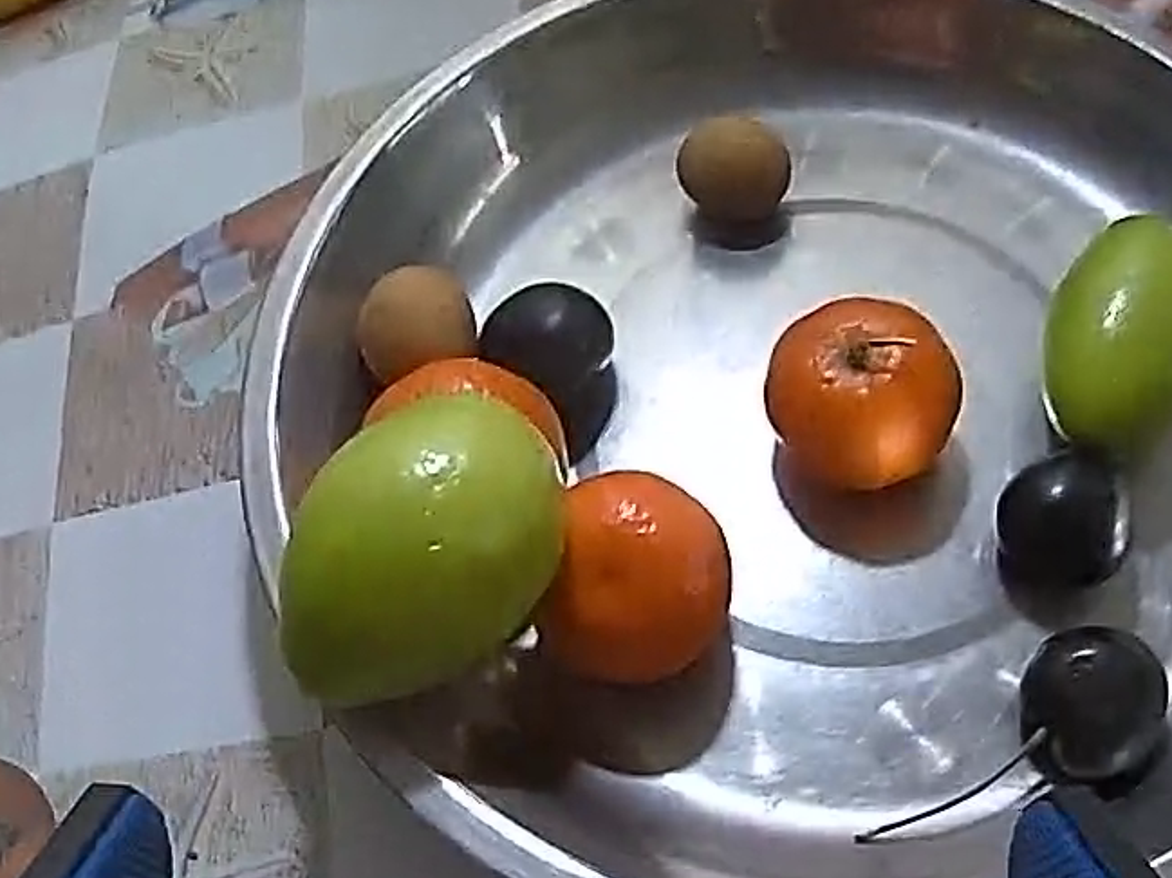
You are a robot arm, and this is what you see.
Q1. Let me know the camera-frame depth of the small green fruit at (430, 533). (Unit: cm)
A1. 15.8 cm

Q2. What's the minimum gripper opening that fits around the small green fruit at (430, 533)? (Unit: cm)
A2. 4.9 cm

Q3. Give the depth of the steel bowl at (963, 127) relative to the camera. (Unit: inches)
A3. 10.1 in

